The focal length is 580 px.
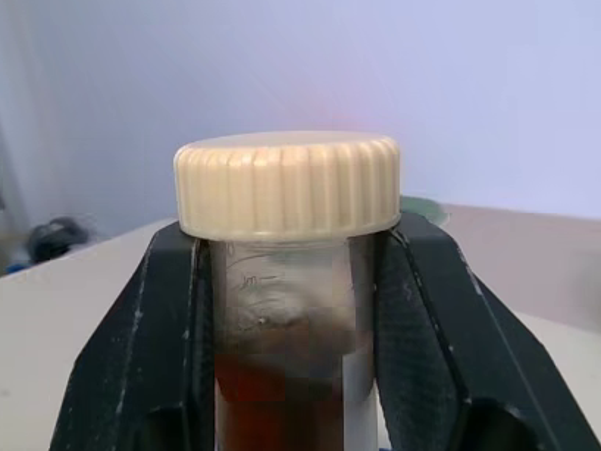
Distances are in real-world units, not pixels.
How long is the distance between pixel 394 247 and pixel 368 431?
0.030m

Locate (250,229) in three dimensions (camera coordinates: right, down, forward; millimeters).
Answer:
(-7, 1, 76)

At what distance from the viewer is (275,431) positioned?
0.086 m

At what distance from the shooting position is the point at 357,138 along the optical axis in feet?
0.272

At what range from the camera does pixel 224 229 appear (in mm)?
77

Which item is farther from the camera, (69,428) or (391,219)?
(391,219)

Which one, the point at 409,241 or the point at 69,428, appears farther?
the point at 409,241

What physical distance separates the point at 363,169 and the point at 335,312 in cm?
2.0

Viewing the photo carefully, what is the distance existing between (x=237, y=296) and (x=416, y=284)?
2.4 centimetres

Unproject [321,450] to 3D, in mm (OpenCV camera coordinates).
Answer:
(3, 33, 88)

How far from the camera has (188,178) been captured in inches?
3.12

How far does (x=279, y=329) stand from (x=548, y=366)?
3.2cm

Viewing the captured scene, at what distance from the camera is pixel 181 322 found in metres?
0.066

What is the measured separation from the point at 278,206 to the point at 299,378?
0.083 feet

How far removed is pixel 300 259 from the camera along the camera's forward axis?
78 mm

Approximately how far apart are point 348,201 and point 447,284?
0.016 m

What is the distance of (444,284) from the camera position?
7.3 cm

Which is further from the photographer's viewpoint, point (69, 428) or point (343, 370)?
point (343, 370)

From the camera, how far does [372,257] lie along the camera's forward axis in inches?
3.34

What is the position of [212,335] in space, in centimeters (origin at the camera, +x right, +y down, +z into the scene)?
(-1.2, 1.5, 8.0)

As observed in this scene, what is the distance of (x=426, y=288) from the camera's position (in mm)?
72
